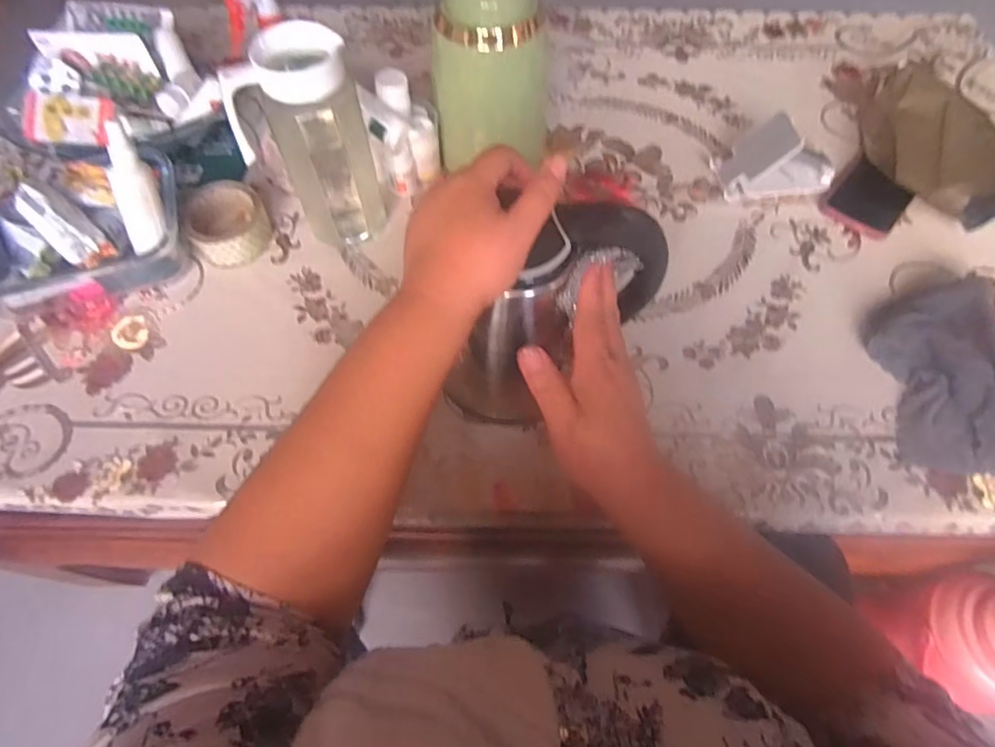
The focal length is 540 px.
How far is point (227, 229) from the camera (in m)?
0.597
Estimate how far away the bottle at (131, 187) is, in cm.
52.8
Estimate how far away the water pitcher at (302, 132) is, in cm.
54.9
